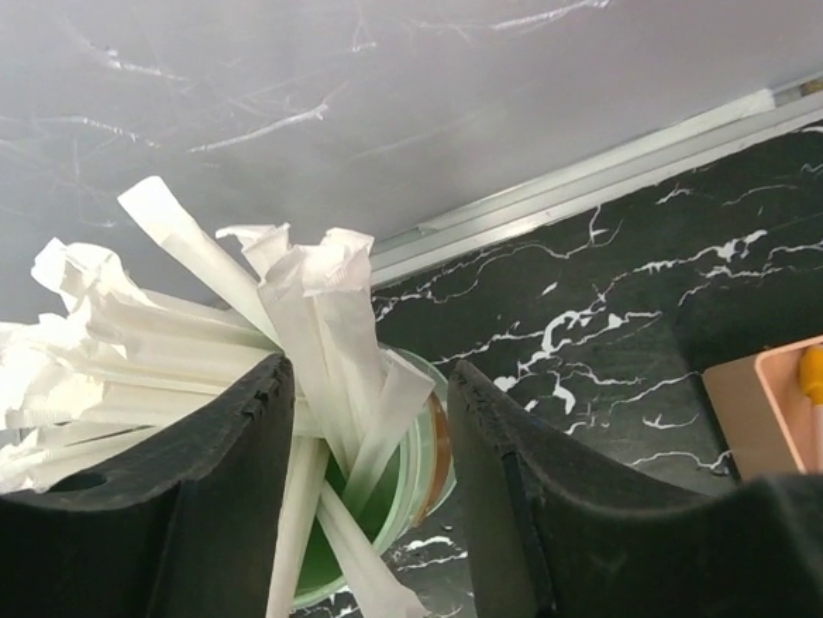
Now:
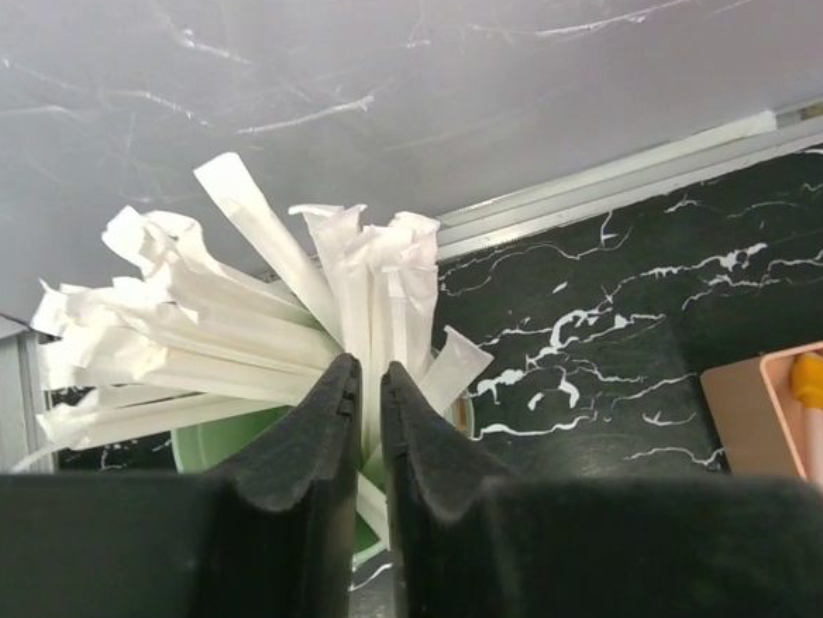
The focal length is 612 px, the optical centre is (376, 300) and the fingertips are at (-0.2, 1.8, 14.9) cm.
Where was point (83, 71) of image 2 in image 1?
[11, 100]
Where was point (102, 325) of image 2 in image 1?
[33, 363]
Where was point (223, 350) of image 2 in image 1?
[166, 382]
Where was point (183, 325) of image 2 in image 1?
[114, 359]
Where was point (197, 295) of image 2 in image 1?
[131, 327]
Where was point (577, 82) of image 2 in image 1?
[547, 74]
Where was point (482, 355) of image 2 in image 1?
[417, 375]
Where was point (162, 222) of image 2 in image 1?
[79, 255]
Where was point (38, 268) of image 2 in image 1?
[14, 299]
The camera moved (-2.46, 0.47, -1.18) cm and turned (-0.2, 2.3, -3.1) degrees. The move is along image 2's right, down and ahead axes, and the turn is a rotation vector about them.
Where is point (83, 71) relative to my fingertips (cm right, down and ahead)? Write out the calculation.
Same point in image 1: (11, 100)
Lens distortion: small
With the camera's turn undone = (11, 100) rotated by (0.2, -2.3, 3.1) degrees = (-12, 72)
Disparity in x = -12 - 83 = -95 px
Pixels from centre = -12 - 376 = -388 px
Depth = (focal length * move right - pixels from centre * move ahead) / disparity = (612 * (-2.46) - (-388) * (-1.18)) / (-95) = (-1505.52 - 457.84) / (-95) = -1963.36 / (-95) = 20.7 cm
Right of the camera ~ -10.0 cm
Down from the camera ~ -7.9 cm
From the fingertips = (right, down, depth) - fingertips = (-10.0, -7.9, 20.7) - (-0.2, 1.8, 14.9) = (-9.8, -9.7, 5.8) cm
Between the fingers? no
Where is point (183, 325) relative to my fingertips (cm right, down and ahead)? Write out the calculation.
Same point in image 1: (114, 359)
Lens distortion: small
With the camera's turn undone = (114, 359) rotated by (0.2, -2.3, 3.1) degrees = (82, 343)
Disparity in x = 82 - 183 = -101 px
Pixels from centre = 82 - 376 = -294 px
Depth = (focal length * move right - pixels from centre * move ahead) / disparity = (612 * (-2.46) - (-294) * (-1.18)) / (-101) = (-1505.52 - 346.92) / (-101) = -1852.44 / (-101) = 18.3 cm
Right of the camera = (x - centre x) * depth / focal length = (183 - 376) * 18.3 / 612 = -5.8 cm
Down from the camera = (y - centre y) * depth / focal length = (325 - 300) * 18.3 / 612 = 0.7 cm
From the fingertips = (right, down, depth) - fingertips = (-5.8, 0.7, 18.3) - (-0.2, 1.8, 14.9) = (-5.6, -1.1, 3.4) cm
Between the fingers? no
